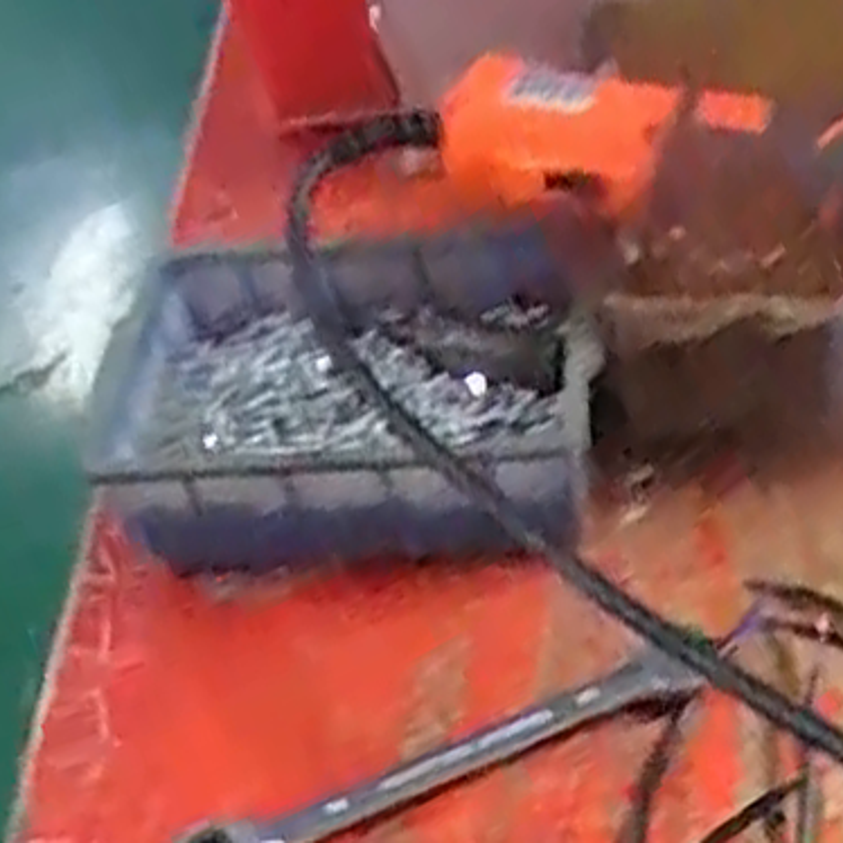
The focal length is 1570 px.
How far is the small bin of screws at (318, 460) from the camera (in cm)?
47.9
